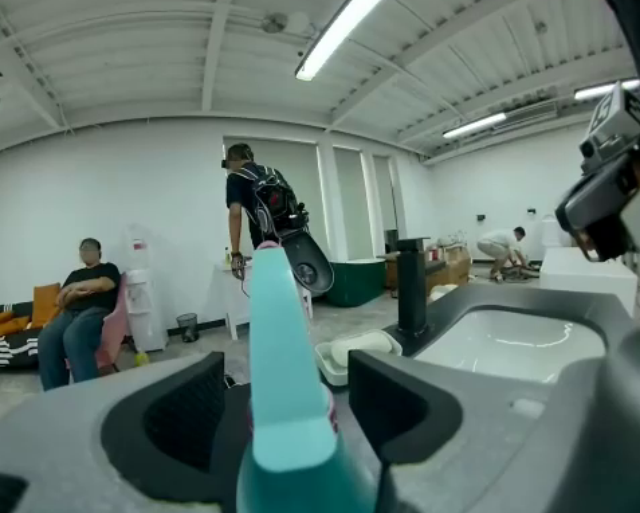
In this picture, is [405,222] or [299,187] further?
[405,222]

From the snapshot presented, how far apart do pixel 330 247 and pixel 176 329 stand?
257.5 cm

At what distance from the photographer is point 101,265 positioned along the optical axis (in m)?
1.181

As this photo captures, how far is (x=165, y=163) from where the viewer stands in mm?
1906

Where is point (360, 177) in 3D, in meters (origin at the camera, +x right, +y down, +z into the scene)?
(0.793, -1.498, 3.749)

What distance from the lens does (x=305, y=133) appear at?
9.913 ft

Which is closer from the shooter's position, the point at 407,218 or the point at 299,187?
the point at 299,187

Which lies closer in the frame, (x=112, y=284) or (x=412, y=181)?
(x=112, y=284)

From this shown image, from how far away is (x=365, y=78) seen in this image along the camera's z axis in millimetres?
2146

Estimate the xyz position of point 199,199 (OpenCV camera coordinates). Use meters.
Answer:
(-1.466, -0.711, 2.157)

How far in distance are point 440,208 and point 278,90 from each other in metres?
4.644

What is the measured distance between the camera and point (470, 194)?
424.5 centimetres

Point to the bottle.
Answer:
(287, 427)

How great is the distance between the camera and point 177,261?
2.012 metres

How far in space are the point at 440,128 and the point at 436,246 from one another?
105.27 inches

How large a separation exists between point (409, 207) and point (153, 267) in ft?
15.789

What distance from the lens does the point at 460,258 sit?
2.659m

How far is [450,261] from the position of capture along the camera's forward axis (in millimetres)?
2609
